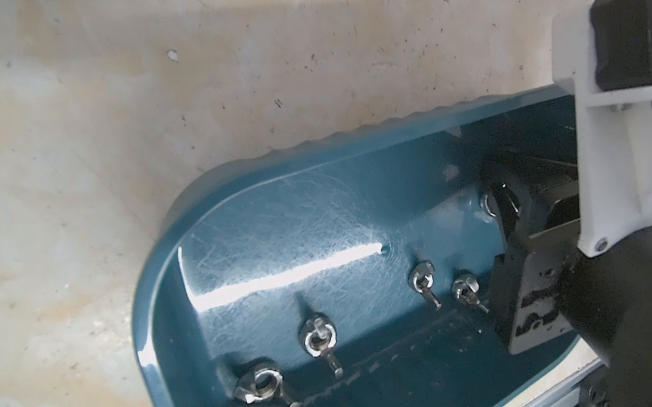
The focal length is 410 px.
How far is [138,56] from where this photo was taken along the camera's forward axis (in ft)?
0.55

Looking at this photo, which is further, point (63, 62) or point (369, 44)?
point (369, 44)

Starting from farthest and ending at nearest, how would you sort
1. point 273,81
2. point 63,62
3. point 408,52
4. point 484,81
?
point 484,81, point 408,52, point 273,81, point 63,62

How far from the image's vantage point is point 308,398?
9.49 inches

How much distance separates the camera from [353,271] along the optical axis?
236 mm

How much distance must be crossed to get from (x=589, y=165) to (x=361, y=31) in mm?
118

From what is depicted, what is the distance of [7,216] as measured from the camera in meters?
0.17

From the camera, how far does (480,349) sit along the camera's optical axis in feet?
0.85

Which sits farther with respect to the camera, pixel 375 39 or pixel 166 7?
pixel 375 39

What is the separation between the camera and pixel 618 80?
0.13 m

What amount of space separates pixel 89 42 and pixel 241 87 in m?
0.06

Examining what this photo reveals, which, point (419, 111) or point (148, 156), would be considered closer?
point (148, 156)

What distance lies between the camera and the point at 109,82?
0.549 feet

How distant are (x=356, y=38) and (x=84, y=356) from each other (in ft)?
0.59

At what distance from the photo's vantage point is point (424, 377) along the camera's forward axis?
250mm

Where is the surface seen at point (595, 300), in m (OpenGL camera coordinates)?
(0.110, -0.037, -0.156)

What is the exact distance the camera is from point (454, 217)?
0.26 metres

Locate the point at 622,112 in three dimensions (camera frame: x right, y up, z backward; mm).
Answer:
(117, 34, -148)

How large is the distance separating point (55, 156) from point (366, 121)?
0.13 m

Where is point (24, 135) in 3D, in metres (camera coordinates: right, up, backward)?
(-0.105, 0.023, -0.163)

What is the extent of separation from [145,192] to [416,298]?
166 millimetres

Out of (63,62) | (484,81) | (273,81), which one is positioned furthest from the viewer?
(484,81)

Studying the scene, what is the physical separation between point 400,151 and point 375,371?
127 millimetres
